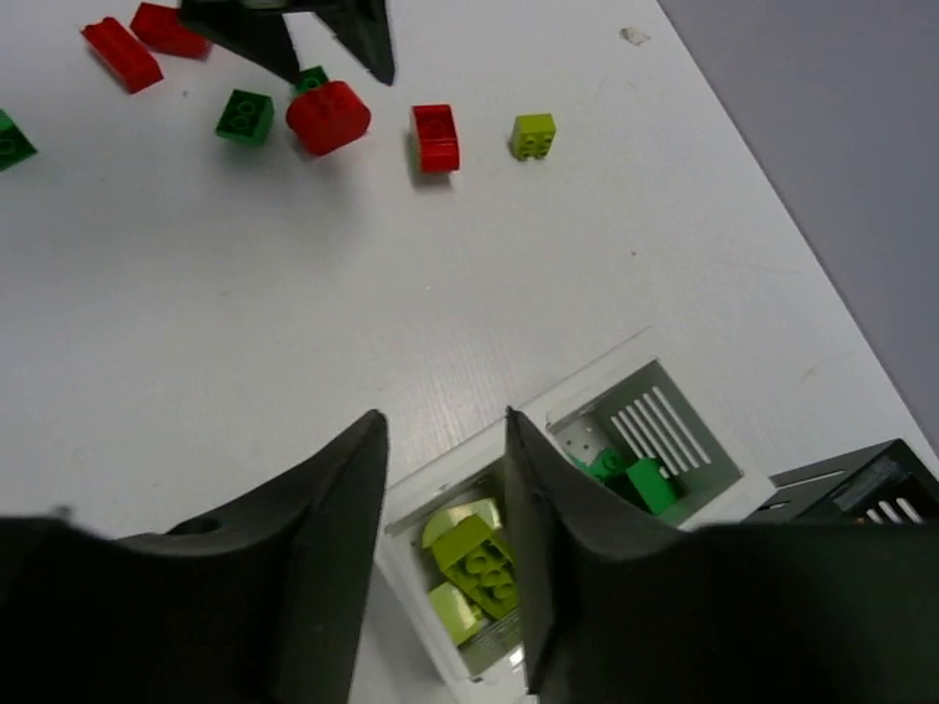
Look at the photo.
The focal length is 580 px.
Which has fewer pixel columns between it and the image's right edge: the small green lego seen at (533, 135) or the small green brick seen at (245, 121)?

the small green lego

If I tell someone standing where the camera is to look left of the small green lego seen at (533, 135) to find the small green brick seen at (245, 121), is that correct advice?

yes

